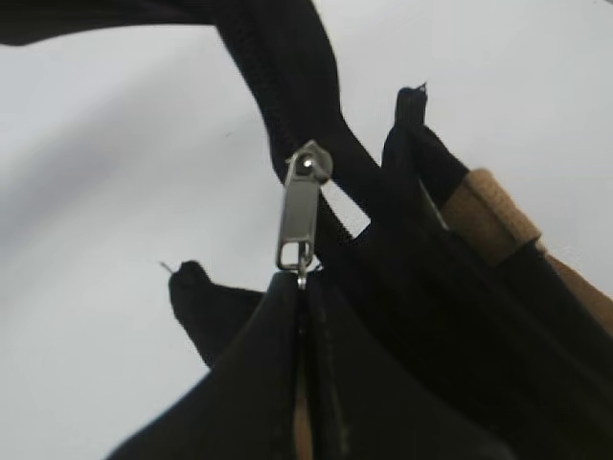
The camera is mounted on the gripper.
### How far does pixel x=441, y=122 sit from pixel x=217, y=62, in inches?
8 inches

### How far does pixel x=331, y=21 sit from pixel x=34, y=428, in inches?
15 inches

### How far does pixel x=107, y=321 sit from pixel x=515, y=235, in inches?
11 inches

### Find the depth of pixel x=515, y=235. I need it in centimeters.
16 centimeters

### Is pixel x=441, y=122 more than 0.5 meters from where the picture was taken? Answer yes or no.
no

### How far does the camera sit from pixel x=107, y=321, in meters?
0.32 meters

